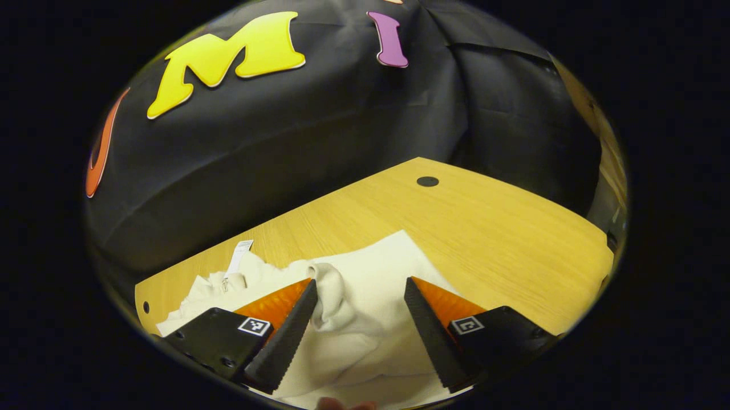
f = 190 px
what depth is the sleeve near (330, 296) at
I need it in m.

0.147 meters.

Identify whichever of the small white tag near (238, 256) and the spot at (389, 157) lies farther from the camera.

The spot at (389, 157).

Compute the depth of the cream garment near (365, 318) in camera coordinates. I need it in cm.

15.9 centimeters.

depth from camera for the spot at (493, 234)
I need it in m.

0.234 meters.

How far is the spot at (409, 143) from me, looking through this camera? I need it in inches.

21.2 inches.

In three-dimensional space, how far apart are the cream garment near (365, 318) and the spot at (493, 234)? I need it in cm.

23.3 centimeters.

